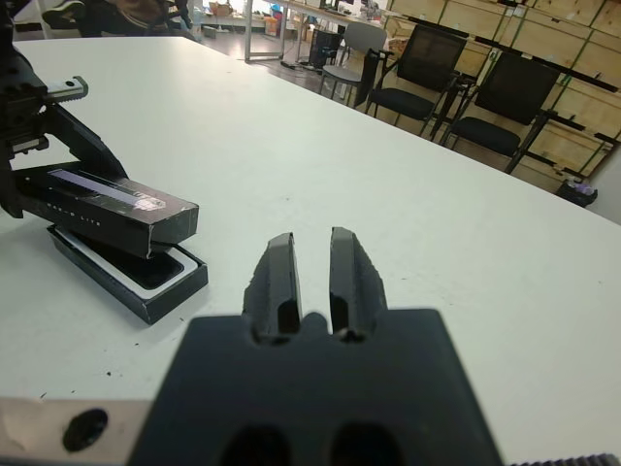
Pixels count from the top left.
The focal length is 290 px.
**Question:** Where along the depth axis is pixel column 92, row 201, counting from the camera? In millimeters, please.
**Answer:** around 187 mm

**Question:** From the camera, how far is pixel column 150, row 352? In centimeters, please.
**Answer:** around 17.7 cm

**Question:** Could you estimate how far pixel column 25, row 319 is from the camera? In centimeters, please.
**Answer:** around 17.4 cm

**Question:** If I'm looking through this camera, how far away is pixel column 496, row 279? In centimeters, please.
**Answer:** around 30.1 cm

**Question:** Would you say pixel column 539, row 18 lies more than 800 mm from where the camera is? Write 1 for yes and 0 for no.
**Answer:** 1

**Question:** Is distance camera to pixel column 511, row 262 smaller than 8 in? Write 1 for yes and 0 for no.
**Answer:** 0

